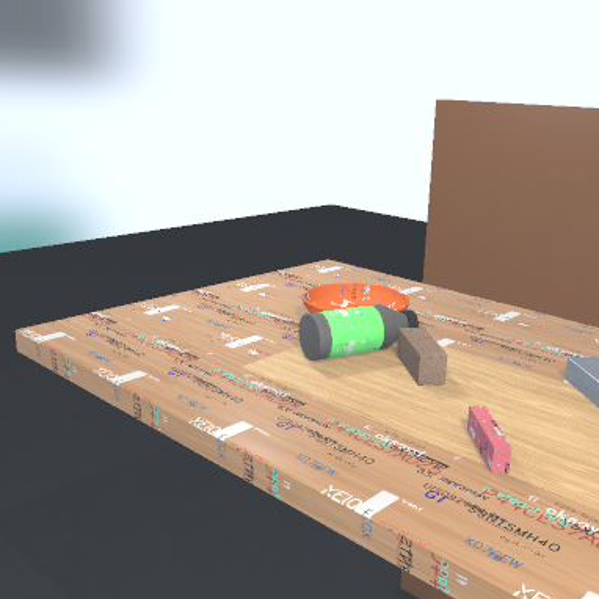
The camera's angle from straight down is 73°.
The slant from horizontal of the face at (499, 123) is 90°.
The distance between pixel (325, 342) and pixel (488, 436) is 244 mm.
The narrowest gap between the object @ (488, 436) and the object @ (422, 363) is 102 mm.
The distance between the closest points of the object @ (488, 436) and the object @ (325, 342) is 188 mm.
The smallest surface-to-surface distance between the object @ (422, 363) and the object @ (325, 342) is 6 mm.
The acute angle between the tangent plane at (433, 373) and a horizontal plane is 90°.
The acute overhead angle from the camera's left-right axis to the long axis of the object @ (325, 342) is 26°.
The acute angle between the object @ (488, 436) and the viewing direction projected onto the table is 2°.
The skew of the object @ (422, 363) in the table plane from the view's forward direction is 8°.
